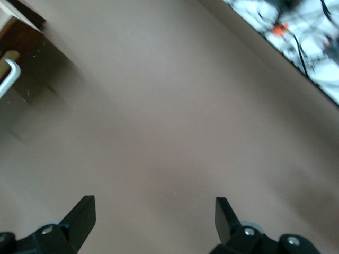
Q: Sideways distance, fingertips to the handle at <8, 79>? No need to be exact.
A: 0.32 metres to the left, roughly.
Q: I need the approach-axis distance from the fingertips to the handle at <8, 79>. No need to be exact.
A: Estimated 0.28 metres.
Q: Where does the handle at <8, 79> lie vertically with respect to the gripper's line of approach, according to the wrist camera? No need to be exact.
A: Estimate: 0.13 metres up.
